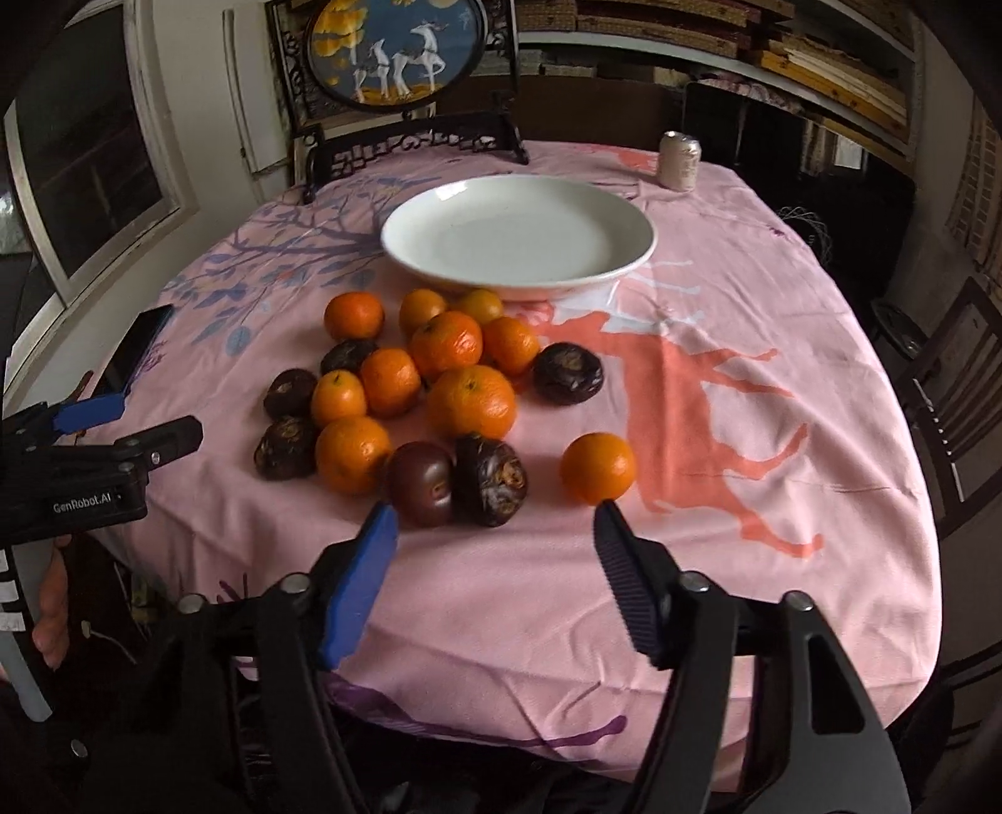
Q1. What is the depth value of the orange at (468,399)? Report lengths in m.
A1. 0.187 metres or so.

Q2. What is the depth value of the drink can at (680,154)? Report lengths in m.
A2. 0.424 metres or so.

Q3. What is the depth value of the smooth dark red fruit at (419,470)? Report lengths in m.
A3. 0.164 metres or so.

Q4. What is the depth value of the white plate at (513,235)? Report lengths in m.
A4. 0.354 metres or so.

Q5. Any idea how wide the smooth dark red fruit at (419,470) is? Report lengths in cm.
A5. Roughly 2.9 centimetres.

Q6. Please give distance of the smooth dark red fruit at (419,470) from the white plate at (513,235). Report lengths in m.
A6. Roughly 0.279 metres.

